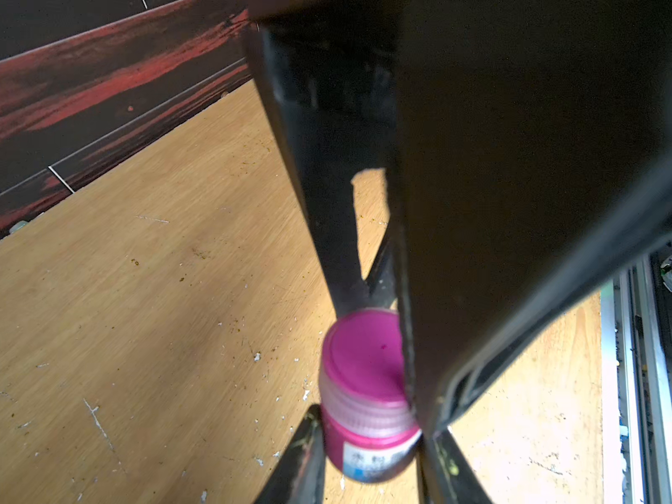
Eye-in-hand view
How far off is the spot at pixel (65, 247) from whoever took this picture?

0.385m

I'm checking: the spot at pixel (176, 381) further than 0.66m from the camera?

no

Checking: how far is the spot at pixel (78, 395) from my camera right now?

0.279m

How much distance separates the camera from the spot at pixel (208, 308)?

0.320m

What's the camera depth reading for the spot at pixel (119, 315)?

0.323m

